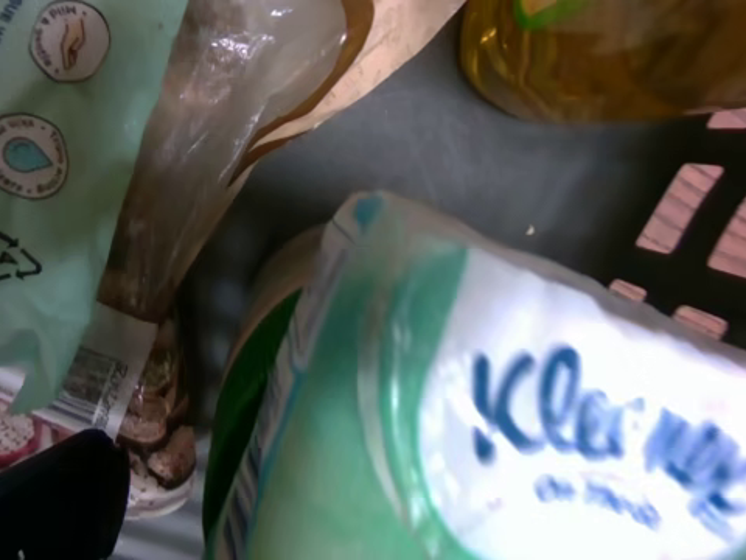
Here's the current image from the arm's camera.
| the teal packet at column 10, row 84 offset from fingertips | 5.2 cm left, 6.6 cm up and 1.0 cm forward |
